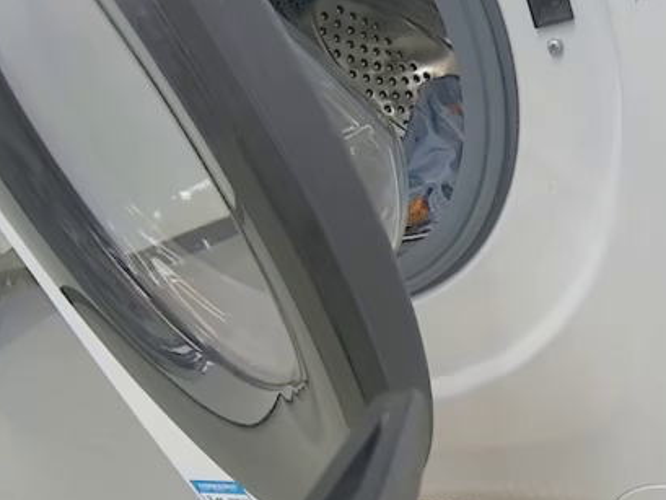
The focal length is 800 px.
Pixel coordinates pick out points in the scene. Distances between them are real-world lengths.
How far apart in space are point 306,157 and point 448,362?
33.8 centimetres

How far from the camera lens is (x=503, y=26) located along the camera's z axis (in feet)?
1.349

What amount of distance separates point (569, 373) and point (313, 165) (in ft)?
0.988

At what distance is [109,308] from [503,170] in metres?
0.304

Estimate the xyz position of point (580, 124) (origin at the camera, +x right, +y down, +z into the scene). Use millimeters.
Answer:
(129, -67, 413)

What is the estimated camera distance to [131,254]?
607 millimetres

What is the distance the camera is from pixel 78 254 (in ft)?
2.025

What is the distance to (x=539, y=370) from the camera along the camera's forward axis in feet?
1.641

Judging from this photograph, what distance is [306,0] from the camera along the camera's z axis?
2.677 ft

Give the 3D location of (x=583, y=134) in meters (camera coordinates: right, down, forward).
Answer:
(0.131, -0.062, 0.415)

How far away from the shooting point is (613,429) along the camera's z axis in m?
0.494

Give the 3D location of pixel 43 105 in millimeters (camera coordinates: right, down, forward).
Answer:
(-180, -93, 588)

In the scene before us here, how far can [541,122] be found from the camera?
426 mm

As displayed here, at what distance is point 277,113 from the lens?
0.819ft

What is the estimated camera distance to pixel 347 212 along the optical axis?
0.822ft
